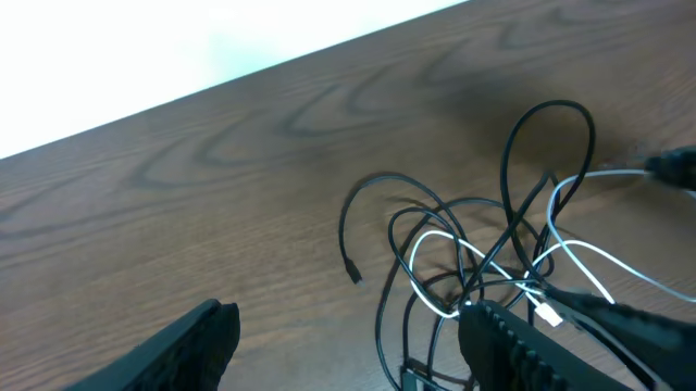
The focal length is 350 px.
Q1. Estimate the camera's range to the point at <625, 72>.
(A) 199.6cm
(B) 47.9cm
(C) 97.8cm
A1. B

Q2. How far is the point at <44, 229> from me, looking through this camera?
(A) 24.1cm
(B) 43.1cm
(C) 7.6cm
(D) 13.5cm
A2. B

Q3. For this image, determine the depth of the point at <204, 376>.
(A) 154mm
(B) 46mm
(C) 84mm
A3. C

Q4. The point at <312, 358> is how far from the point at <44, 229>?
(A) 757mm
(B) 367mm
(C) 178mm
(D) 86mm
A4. B

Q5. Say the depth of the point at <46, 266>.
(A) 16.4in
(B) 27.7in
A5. A

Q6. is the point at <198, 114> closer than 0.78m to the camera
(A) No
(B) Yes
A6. B

